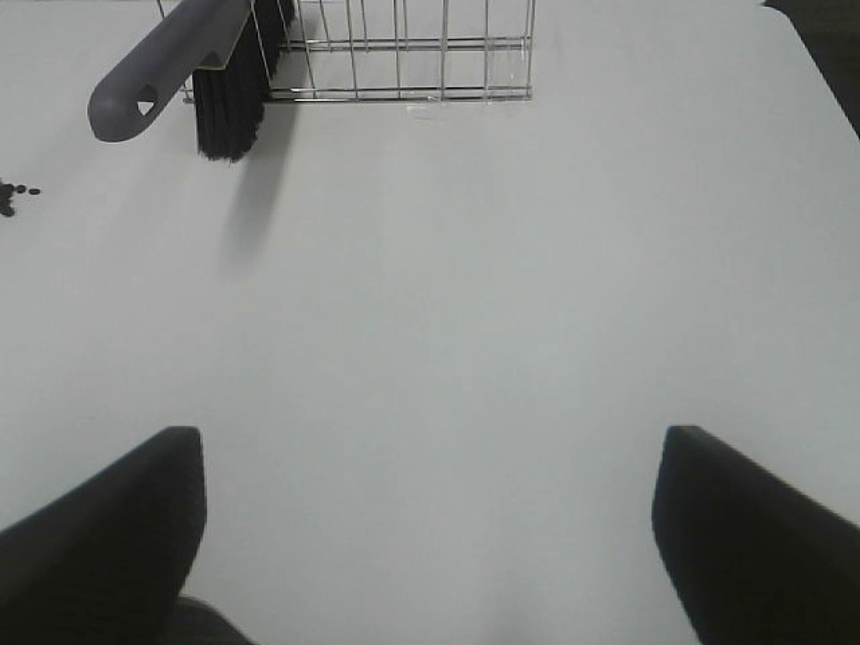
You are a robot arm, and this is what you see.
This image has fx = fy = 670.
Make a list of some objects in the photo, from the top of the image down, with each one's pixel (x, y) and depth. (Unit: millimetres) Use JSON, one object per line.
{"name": "black brush", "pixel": [230, 49], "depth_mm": 493}
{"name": "metal wire rack", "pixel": [350, 51], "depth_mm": 631}

